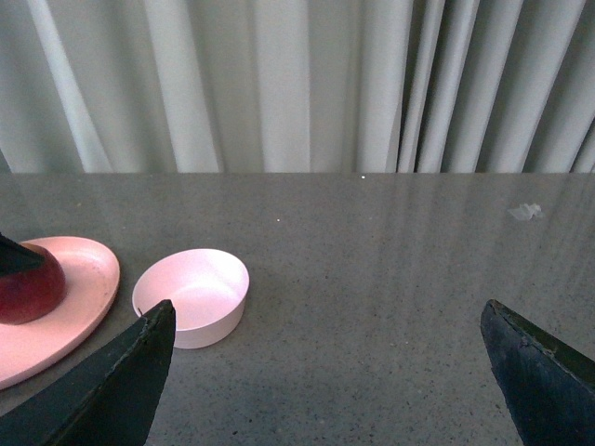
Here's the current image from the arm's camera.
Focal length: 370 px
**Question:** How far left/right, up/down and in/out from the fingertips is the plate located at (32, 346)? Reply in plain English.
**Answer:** To get to the plate located at (32, 346): 27.8 centimeters to the left, 22.0 centimeters down and 18.4 centimeters forward.

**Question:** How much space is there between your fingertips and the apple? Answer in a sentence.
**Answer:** That's about 41.2 centimeters.

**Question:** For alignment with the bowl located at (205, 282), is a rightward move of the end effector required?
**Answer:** no

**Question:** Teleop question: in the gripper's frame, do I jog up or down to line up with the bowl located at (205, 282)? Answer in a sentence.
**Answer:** For pointing at the bowl located at (205, 282), the required vertical shift in the gripper frame is down.

